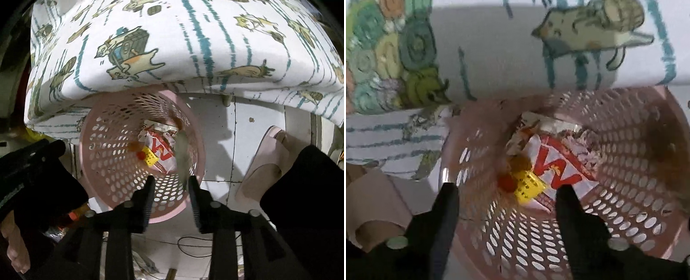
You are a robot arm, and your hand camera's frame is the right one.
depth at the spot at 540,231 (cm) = 38.2
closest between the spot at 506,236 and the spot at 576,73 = spot at 576,73
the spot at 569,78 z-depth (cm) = 10.7
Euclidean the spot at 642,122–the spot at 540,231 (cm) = 20.5
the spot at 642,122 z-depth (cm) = 28.5
